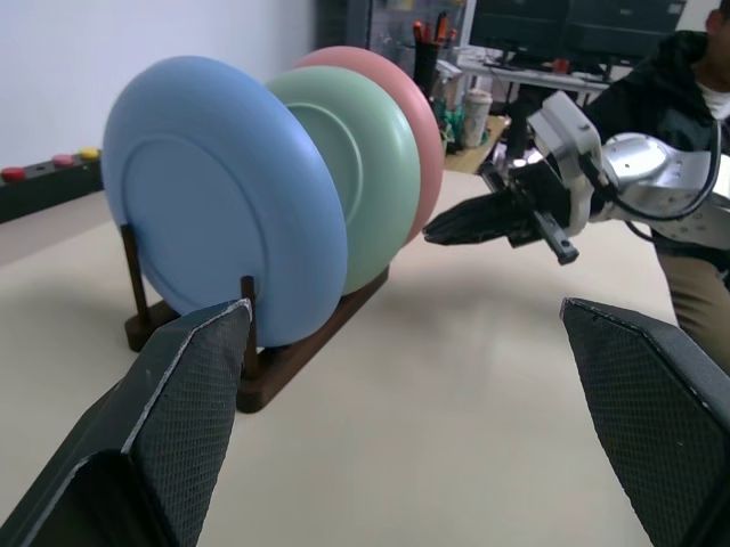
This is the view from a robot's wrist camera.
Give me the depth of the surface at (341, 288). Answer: 25.7cm.
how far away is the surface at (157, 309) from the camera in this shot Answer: 33.0cm.
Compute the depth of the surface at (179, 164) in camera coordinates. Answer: 23.5cm.
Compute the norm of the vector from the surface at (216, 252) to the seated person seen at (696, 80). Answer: 109.2cm.
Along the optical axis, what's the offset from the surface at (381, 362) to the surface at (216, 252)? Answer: -6.9cm.
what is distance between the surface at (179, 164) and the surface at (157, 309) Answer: 13.8cm.
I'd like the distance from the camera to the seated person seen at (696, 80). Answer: 91.9cm.
